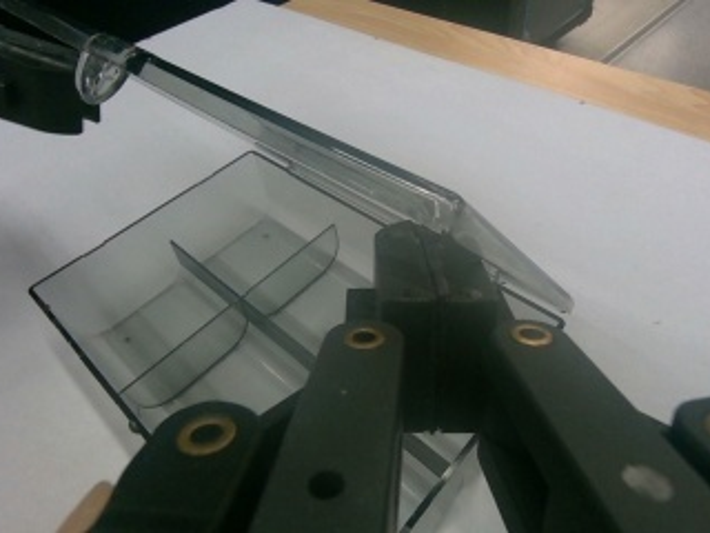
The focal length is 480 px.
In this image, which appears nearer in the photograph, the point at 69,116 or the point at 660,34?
the point at 69,116

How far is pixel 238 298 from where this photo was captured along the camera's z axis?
0.218m

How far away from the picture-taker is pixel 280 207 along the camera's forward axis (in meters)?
0.283

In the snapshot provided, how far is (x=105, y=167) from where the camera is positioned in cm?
34.9

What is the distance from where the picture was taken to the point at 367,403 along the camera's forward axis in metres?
0.060

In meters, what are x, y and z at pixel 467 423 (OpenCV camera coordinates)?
(0.019, 0.027, 0.081)

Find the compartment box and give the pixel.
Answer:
[80,334]

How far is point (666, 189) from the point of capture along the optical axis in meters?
0.265

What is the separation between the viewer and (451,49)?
1.489 feet

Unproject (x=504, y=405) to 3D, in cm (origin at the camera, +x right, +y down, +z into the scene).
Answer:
(2.3, 2.1, 7.3)

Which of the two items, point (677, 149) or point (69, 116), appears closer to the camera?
point (69, 116)

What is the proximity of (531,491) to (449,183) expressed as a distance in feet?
0.801

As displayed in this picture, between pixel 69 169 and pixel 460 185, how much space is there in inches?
10.82

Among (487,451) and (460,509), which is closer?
(487,451)

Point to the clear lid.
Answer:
(280,145)

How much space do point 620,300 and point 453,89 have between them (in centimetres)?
21.6

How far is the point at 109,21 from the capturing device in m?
0.586

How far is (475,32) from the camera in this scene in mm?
471

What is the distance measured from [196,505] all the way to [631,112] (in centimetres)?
40.4
